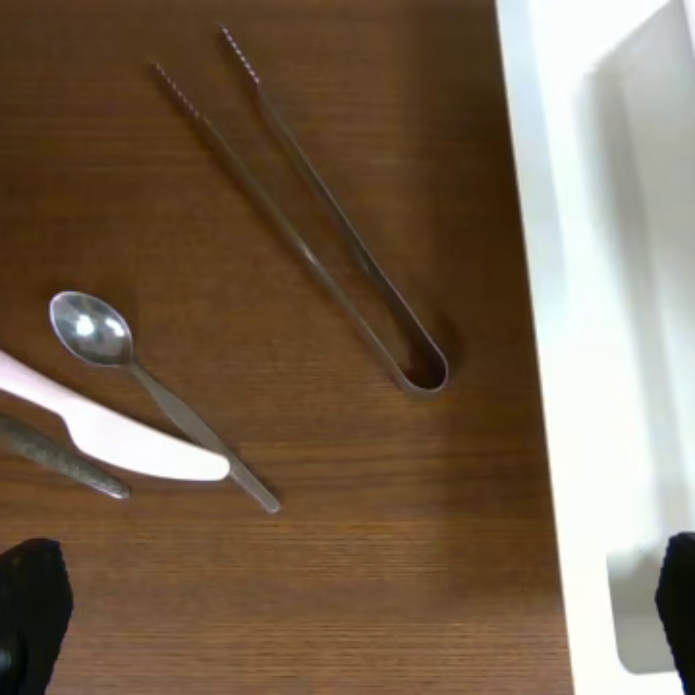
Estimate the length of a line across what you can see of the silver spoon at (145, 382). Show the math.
Physical size ≈ 13.9 cm
Edges: (58, 295), (275, 512)
Size in pixels = √((275 - 58)² + (512 - 295)²) = 307 px
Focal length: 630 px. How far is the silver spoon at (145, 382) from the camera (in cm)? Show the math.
Depth = focal length · physical size / size in pixels = 630 · 13.9 / 307 = 28.5 cm
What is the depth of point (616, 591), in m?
0.281
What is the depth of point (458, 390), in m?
0.299
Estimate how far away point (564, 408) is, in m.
0.250
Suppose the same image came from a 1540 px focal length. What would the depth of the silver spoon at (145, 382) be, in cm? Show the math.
Depth = focal length · physical size / size in pixels = 1540 · 13.9 / 307 = 69.7 cm
